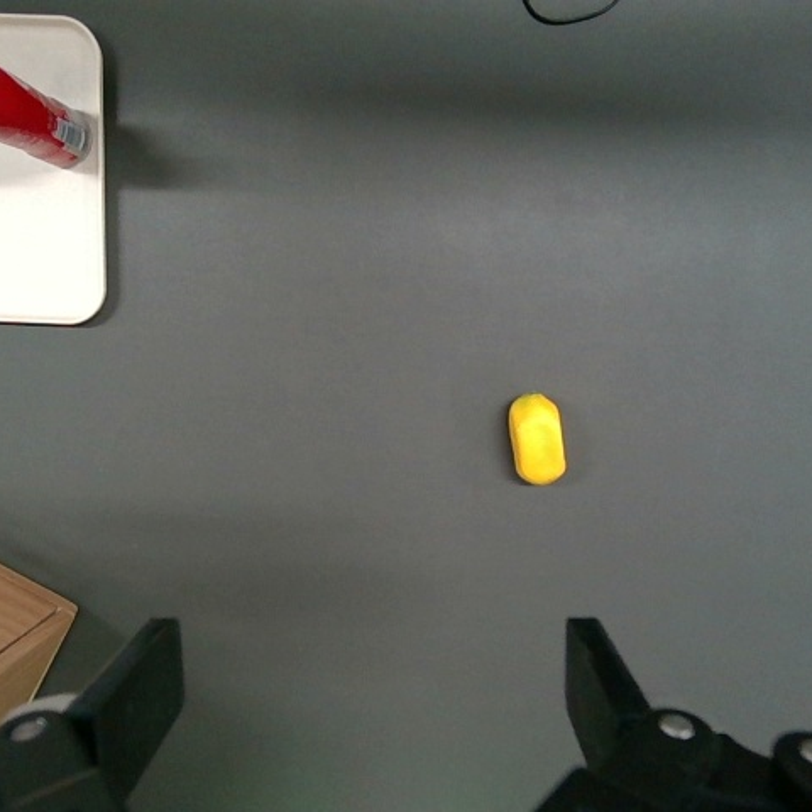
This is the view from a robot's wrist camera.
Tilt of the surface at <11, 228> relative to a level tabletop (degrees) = 1
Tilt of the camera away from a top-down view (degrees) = 7
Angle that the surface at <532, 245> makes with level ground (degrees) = 0
